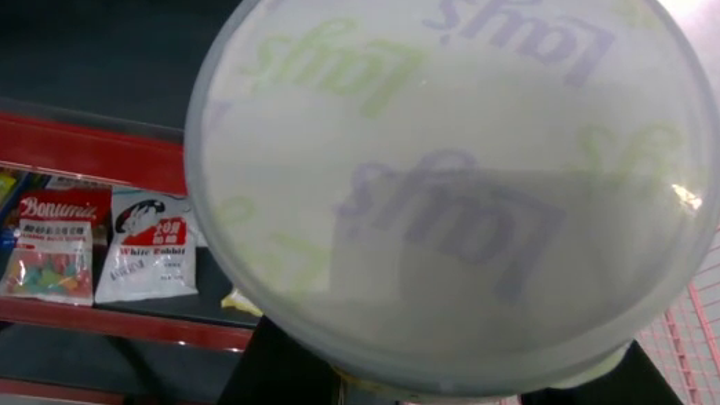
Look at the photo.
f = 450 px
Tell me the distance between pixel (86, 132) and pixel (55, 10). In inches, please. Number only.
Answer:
5.5
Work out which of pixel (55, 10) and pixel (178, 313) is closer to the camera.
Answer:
pixel (55, 10)
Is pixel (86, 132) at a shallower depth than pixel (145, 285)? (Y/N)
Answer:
Y
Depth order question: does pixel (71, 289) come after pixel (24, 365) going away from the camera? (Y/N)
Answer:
N
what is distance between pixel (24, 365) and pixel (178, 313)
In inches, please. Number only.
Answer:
23.3
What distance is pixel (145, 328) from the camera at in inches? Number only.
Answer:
26.9
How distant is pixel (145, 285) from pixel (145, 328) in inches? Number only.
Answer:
2.6
